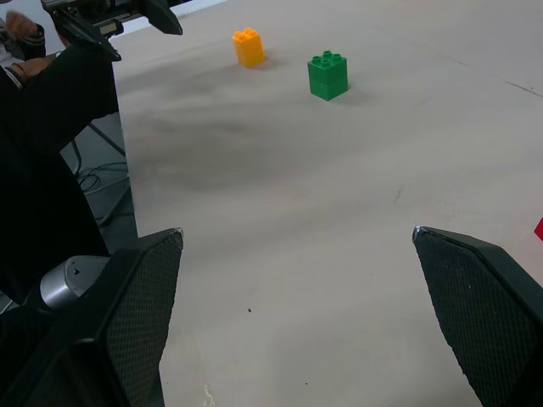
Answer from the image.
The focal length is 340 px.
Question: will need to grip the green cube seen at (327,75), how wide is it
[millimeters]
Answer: The green cube seen at (327,75) measures 40 millimeters across.

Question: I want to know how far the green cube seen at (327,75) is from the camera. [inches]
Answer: Measured from the camera, the green cube seen at (327,75) is 13.7 inches away.

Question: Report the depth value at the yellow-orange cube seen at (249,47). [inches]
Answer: The estimated depth of the yellow-orange cube seen at (249,47) from the camera is 17.6 inches.

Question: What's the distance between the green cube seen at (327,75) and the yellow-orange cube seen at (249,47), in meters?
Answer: The distance separating the green cube seen at (327,75) and the yellow-orange cube seen at (249,47) is roughly 0.153 meters.

